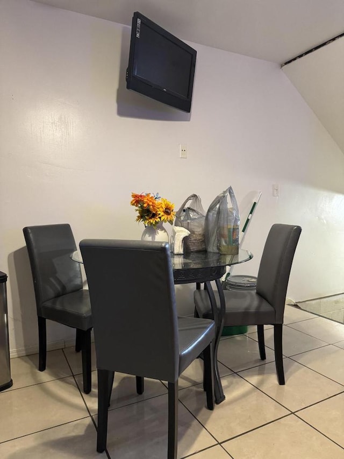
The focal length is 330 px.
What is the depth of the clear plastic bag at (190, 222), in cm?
204.7
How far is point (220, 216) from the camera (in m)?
1.938
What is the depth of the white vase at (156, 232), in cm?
189.6
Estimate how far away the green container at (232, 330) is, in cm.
277.1
